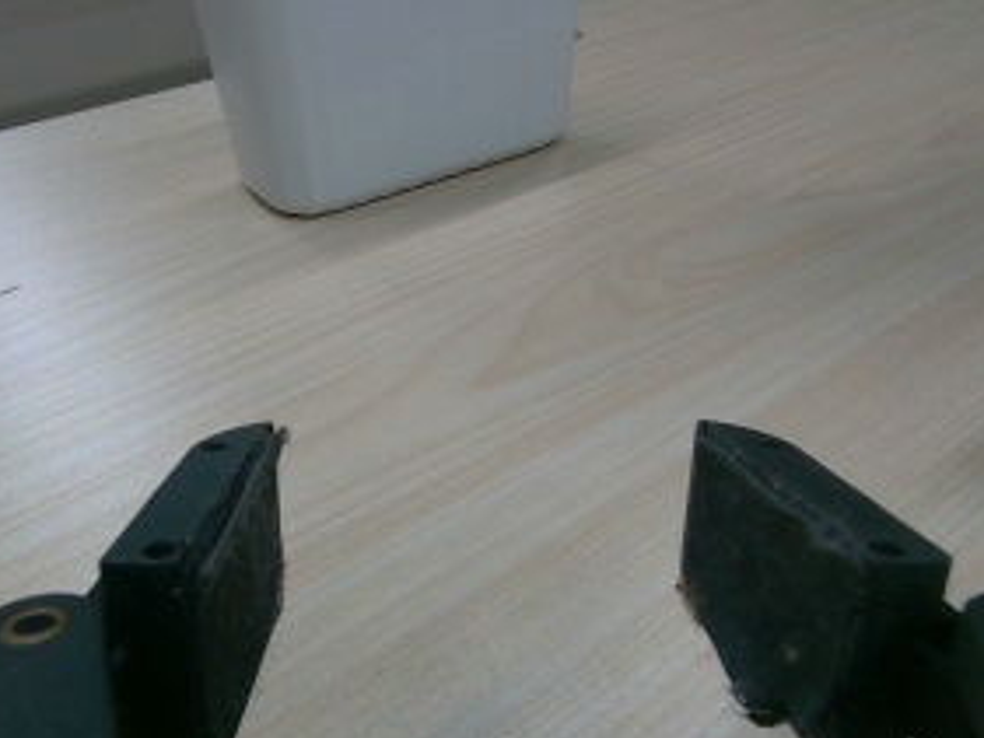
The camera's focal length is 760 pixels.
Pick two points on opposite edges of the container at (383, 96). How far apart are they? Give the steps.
Physical size ~ 14.4 cm
Edge pixels: (222, 108), (569, 108)
Size in pixels = 569 - 222 = 347 px
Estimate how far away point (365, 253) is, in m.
0.270
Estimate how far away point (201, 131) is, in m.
0.390
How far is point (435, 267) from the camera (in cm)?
26.0
